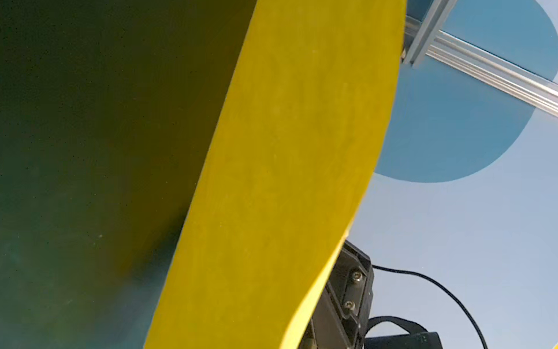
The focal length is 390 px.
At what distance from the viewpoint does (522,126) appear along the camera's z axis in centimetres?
67.1

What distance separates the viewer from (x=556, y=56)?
24.83 inches

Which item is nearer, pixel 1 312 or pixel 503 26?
pixel 1 312

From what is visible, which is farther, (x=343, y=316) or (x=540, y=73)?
(x=540, y=73)

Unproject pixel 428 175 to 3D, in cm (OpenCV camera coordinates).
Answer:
(25.7, 0.2, 66.9)

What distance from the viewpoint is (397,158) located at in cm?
67.5

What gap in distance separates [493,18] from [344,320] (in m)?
0.603

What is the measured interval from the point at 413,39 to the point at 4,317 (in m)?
0.687

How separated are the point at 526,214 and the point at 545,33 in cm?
27.3

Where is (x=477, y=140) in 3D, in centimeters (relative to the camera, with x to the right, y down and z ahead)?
(34.3, -5.6, 67.1)

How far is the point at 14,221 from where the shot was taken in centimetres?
10.4

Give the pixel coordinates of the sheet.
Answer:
[296,147]

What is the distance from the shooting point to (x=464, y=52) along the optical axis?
67.2cm

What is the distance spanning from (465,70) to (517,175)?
18.9 centimetres

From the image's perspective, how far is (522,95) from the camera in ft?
2.199

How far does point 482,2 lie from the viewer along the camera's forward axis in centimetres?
60.9

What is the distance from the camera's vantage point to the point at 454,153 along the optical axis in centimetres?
67.0
